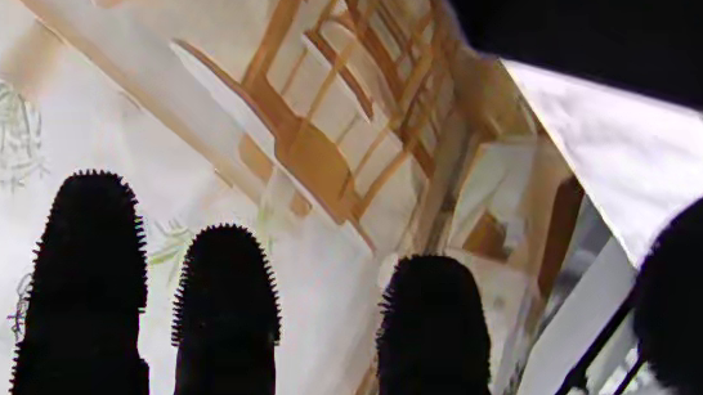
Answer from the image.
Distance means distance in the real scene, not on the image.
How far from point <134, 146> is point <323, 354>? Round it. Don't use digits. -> forty-one centimetres
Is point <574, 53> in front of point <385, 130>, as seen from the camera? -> yes
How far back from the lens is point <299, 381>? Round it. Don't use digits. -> eighty-two centimetres
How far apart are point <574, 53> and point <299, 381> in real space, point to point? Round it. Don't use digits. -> sixty-six centimetres
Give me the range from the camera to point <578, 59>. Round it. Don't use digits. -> twenty-two centimetres
